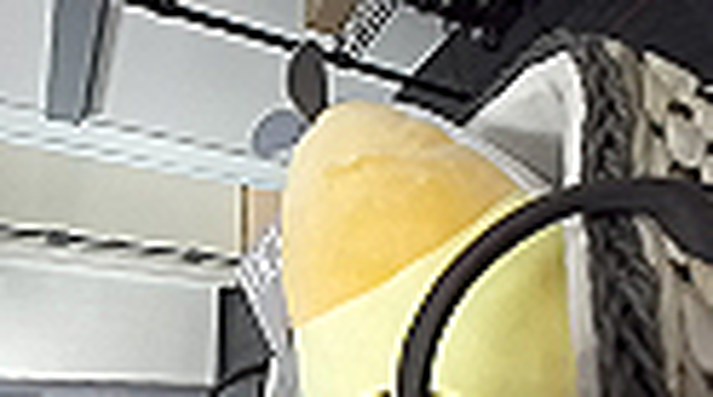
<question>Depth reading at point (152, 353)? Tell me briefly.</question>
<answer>Approximately 2.76 metres.</answer>
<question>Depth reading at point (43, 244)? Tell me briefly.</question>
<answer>Approximately 2.59 metres.</answer>
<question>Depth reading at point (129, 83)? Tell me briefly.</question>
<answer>Approximately 1.44 metres.</answer>
